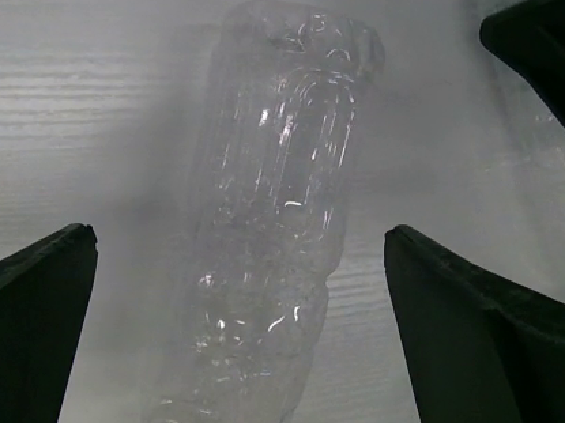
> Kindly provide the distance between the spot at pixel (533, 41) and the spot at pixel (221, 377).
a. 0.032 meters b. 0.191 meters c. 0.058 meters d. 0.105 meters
b.
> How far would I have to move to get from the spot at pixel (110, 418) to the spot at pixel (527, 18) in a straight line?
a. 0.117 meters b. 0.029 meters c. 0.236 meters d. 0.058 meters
c.
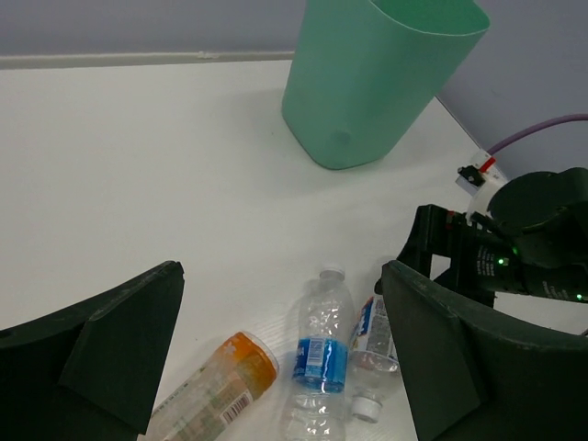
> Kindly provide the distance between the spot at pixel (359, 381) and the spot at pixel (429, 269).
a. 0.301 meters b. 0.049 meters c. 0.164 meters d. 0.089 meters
c.
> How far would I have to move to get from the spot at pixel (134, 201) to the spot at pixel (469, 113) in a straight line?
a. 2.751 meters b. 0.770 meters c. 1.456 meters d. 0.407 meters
b.
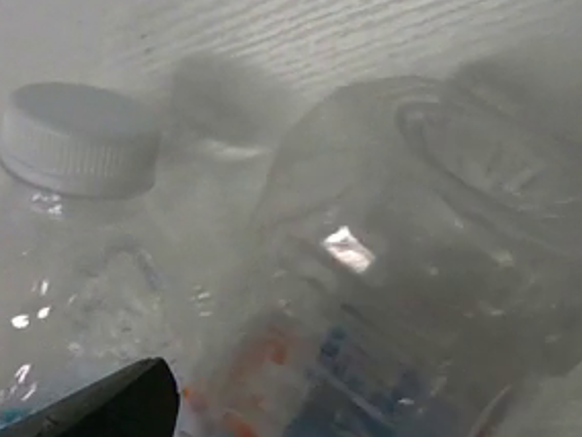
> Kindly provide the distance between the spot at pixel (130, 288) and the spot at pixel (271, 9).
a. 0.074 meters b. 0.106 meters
a.
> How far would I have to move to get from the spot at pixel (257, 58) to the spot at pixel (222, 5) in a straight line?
0.015 meters
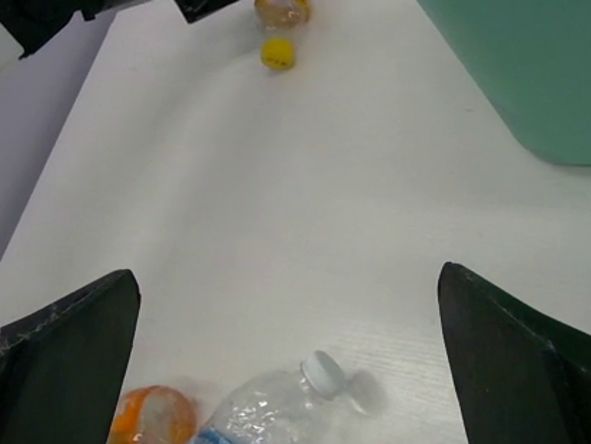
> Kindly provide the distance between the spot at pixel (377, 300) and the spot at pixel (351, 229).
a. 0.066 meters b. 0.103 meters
a.
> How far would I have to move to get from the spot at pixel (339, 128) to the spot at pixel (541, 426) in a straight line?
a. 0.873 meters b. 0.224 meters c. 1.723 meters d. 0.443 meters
d.
